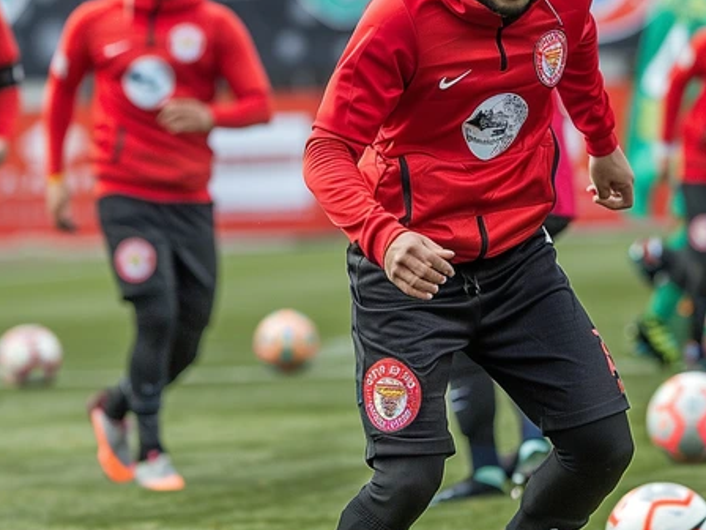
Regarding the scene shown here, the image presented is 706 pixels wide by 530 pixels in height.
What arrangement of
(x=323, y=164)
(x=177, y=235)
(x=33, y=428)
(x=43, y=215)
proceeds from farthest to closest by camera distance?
(x=43, y=215) > (x=33, y=428) > (x=177, y=235) > (x=323, y=164)

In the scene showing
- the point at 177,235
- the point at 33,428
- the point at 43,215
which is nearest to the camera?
the point at 177,235

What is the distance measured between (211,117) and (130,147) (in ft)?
1.31

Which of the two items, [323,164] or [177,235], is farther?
[177,235]

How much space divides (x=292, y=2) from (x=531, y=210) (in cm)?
3824

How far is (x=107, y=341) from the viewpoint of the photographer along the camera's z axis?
2960cm

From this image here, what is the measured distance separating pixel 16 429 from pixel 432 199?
36.0 feet

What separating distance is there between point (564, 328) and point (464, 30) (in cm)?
88

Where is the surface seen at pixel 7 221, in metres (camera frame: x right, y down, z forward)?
(-4.31, -0.54, 45.28)

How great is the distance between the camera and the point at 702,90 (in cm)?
2151

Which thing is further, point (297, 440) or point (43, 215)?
point (43, 215)

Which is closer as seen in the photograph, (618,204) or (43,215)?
(618,204)

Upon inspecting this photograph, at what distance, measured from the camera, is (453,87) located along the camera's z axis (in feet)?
30.6

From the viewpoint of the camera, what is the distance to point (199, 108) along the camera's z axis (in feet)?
52.9

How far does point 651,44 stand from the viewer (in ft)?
81.4

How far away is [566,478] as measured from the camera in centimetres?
959

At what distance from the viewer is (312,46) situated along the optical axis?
4792cm

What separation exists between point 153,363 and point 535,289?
21.2 feet

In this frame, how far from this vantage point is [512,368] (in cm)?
968

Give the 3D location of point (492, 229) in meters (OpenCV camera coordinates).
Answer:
(0.37, -0.09, 9.56)

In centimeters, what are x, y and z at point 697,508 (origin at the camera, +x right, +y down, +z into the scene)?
(106, 75, 1125)

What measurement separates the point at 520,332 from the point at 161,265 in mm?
6424

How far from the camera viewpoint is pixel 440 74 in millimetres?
9297
